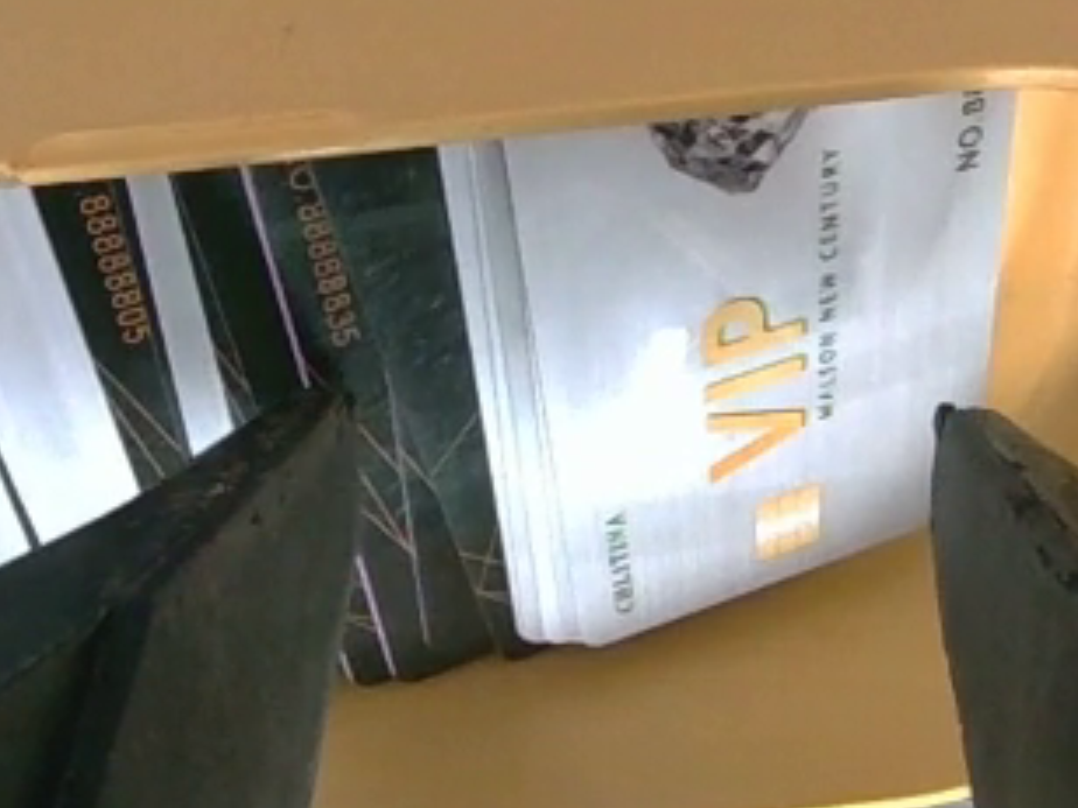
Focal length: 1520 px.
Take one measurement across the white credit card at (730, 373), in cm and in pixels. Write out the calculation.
True size ≈ 5.5 cm
Edge pixels: (485, 398), (987, 347)
Size in pixels = √((987 − 485)² + (398 − 347)²) = 505 px
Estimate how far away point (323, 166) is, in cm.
13.4
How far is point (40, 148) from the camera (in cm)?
10.6
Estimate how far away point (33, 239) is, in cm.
13.4
